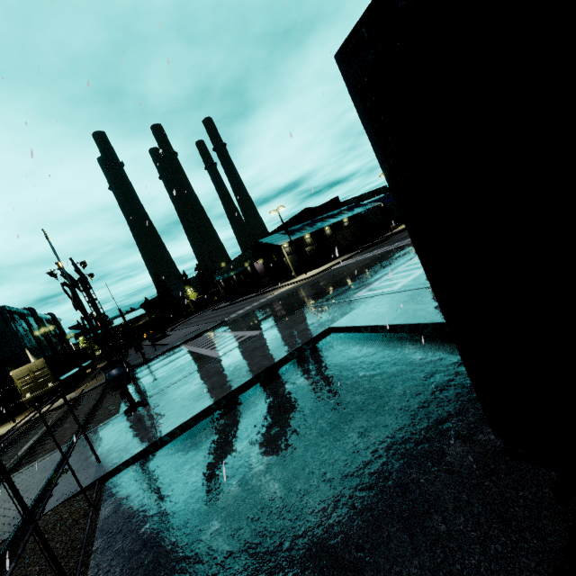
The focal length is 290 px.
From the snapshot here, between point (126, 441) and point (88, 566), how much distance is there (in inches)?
162

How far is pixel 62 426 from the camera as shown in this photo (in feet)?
47.8

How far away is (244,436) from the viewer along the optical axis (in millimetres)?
6117

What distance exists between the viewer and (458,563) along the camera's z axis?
8.19ft

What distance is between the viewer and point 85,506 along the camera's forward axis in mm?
5570

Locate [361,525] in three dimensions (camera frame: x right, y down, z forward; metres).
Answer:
(0.82, 2.64, 3.20)

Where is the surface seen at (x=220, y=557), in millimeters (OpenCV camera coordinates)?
(-800, 3172, 3389)

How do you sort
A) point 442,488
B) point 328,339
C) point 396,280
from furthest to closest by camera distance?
point 396,280 → point 328,339 → point 442,488

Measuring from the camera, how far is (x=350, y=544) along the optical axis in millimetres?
3049

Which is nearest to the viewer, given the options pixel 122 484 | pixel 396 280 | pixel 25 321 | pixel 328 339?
pixel 122 484

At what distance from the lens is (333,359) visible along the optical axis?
8094 mm

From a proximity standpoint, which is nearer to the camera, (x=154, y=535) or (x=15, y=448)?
(x=154, y=535)

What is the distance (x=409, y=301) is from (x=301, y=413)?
472 centimetres

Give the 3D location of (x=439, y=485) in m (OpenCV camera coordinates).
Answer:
(1.71, 2.22, 3.24)

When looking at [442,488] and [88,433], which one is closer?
[442,488]

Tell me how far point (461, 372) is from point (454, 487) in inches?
91.8

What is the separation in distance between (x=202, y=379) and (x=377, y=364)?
6577 mm

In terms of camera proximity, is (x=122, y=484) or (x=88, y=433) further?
(x=88, y=433)

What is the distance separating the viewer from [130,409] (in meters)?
10.6

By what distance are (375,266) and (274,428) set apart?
53.2 feet

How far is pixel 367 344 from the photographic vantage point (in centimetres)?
805

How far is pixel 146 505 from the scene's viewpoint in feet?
15.8

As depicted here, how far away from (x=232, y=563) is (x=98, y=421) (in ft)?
37.4
